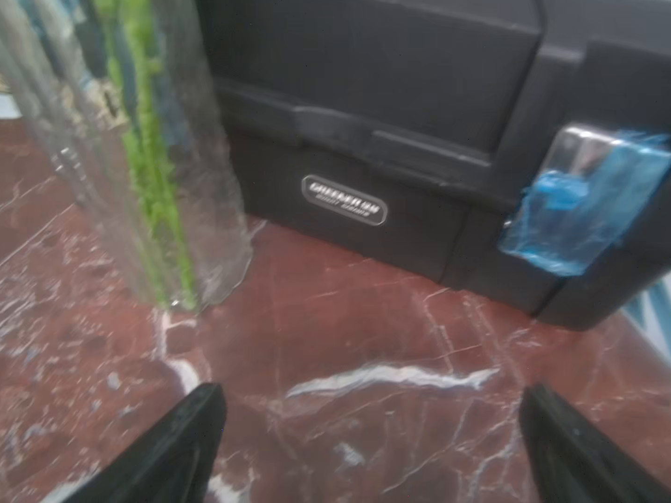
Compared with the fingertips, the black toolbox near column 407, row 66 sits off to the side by 1.6 cm right.
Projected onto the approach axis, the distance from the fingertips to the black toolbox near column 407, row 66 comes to 10.0 cm.
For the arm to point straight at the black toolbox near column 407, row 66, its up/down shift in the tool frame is 8.1 cm up.
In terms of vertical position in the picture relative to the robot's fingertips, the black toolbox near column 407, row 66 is further up.
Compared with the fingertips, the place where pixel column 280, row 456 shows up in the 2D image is lower.
